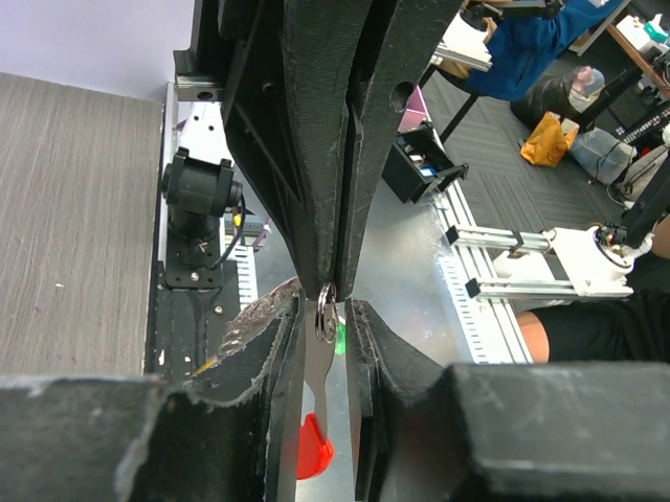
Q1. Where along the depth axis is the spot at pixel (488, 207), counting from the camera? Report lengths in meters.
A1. It's roughly 2.346 m from the lens.

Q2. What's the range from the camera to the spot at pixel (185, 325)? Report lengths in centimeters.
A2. Estimated at 50.2 cm.

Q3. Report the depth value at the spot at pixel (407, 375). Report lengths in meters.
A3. I'd say 0.073 m.

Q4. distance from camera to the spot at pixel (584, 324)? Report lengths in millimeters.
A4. 835 mm, roughly.

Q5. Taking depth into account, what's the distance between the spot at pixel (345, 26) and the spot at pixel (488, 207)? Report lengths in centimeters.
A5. About 241.4 cm.

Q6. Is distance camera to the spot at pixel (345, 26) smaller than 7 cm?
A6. No

